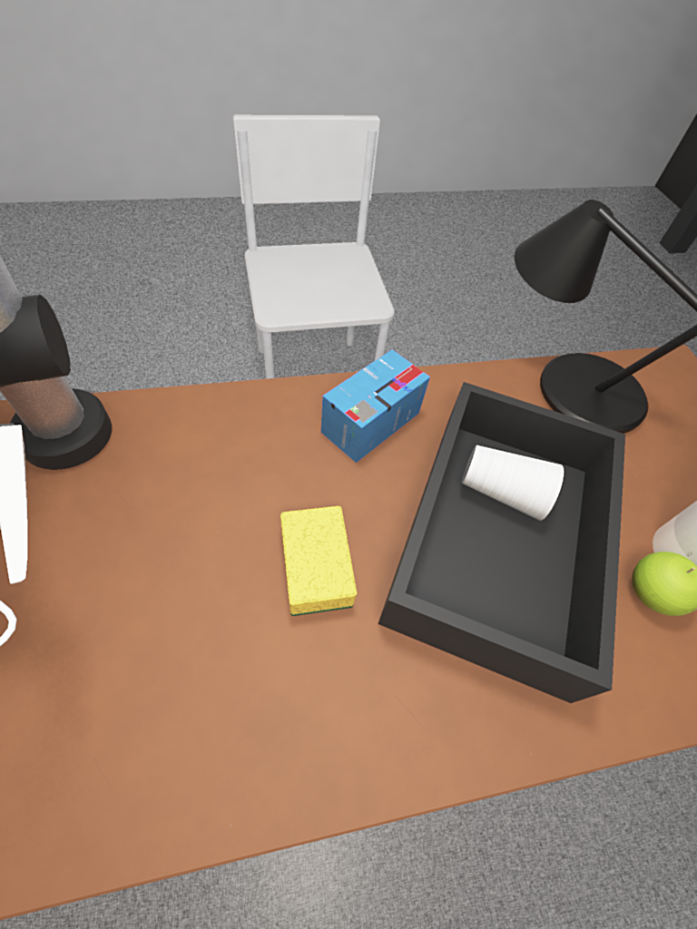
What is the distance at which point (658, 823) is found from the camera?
1186 millimetres

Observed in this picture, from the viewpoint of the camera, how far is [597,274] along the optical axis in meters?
2.548

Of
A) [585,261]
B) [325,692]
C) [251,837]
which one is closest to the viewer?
[251,837]

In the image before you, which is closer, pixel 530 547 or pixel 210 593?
pixel 210 593

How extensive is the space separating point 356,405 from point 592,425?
0.284 m

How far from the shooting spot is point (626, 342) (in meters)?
2.243

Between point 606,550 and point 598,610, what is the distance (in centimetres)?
6.3

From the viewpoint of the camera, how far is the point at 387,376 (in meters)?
0.594

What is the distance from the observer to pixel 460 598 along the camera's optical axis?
1.678ft

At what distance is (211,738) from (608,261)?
3021 millimetres

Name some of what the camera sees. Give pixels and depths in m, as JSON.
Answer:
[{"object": "box", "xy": [373, 405], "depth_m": 0.565}, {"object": "cup", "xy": [515, 480], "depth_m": 0.534}]

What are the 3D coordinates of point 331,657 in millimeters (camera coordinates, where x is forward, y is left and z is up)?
(470, 17, -190)

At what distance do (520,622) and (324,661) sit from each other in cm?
20.9

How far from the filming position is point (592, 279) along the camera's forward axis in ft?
2.028

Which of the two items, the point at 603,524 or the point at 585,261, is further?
the point at 585,261

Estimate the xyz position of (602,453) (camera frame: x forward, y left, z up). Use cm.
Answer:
(58.5, -31.2, 1.4)

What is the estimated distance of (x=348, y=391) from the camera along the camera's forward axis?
1.885 ft

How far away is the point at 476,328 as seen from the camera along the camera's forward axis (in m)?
2.211
